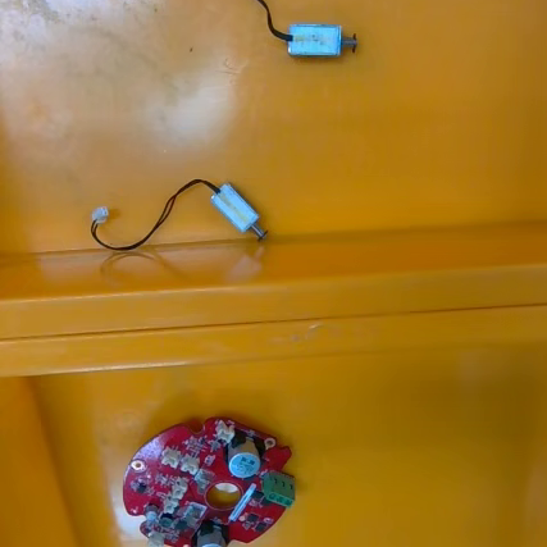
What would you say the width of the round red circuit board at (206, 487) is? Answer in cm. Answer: 9.5 cm.
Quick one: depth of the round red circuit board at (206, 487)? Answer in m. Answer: 0.271 m.
